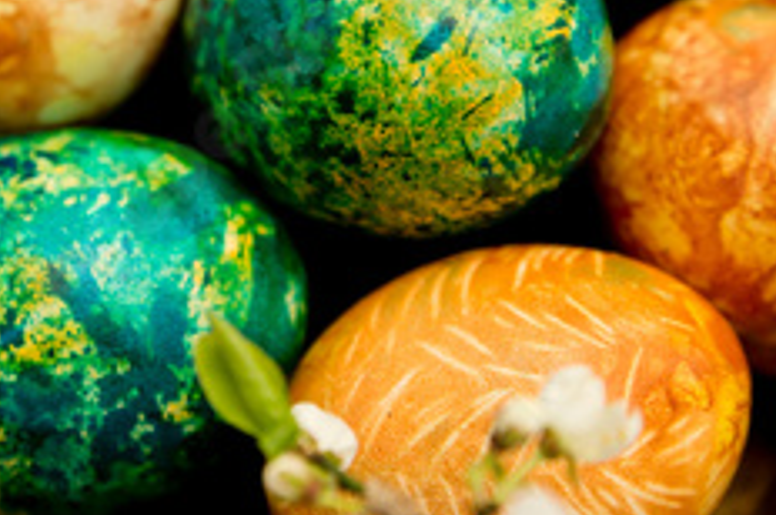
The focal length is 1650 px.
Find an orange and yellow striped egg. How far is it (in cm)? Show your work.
Pixel: (493, 359)
Edge pixels: (272, 506), (740, 356)
Apparent size = √((740 - 272)² + (506 - 356)²) = 491 px
Actual size ≈ 5.4 cm
Distance = focal length × actual size / apparent size = 1650 × 5.4 / 491 = 18.1 cm
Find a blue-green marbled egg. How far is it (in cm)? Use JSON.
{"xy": [51, 319], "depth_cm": 18.3}
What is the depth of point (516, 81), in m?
0.180
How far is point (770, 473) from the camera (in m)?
0.224
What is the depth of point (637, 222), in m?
0.198
